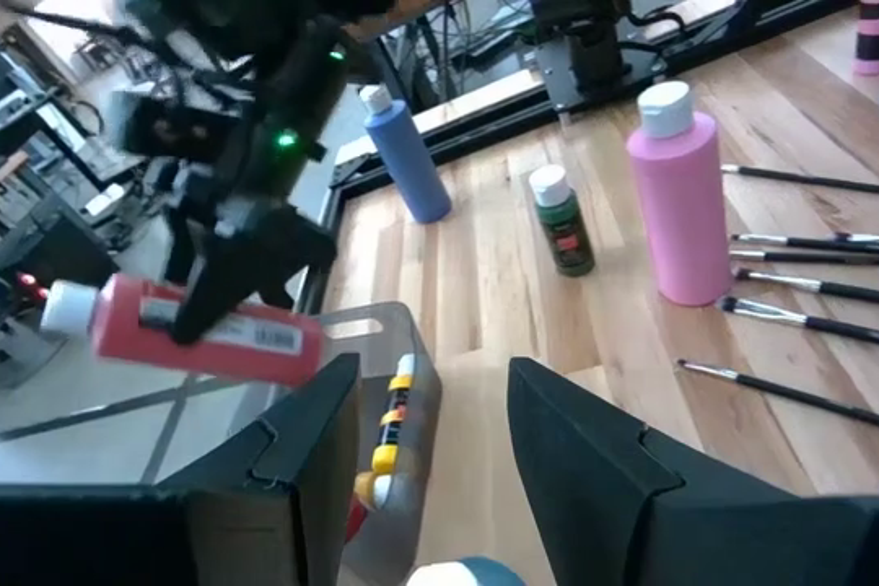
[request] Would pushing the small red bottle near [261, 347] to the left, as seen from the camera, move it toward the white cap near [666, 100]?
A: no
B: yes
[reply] A
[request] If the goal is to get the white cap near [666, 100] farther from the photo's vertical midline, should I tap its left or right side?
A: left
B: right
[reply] A
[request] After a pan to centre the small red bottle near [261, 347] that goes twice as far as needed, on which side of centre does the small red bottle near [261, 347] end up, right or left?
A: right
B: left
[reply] A
